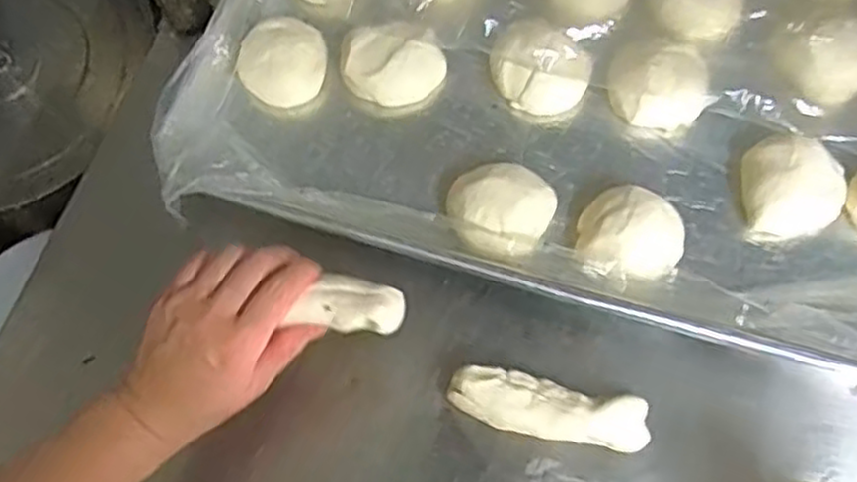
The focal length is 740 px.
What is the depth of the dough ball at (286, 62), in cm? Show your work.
Opposite edges: (236, 62), (326, 62)
Actual size ≈ 7.4 cm
Size in the image = 326 − 236 = 90 px
Distance = focal length × actual size ÷ size in the image = 740 × 7.4 ÷ 90 = 60.8 cm
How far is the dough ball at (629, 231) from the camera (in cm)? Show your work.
Opposite edges: (576, 230), (685, 230)
Actual size ≈ 7.9 cm
Size in the image = 685 − 576 = 109 px
Distance = focal length × actual size ÷ size in the image = 740 × 7.9 ÷ 109 = 53.6 cm
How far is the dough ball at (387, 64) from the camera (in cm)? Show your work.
Opposite edges: (339, 65), (447, 65)
Actual size ≈ 8.8 cm
Size in the image = 447 − 339 = 108 px
Distance = focal length × actual size ÷ size in the image = 740 × 8.8 ÷ 108 = 60.3 cm
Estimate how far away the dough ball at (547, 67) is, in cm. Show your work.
Opposite edges: (489, 67), (592, 67)
Actual size ≈ 8.2 cm
Size in the image = 592 − 489 = 103 px
Distance = focal length × actual size ÷ size in the image = 740 × 8.2 ÷ 103 = 58.9 cm
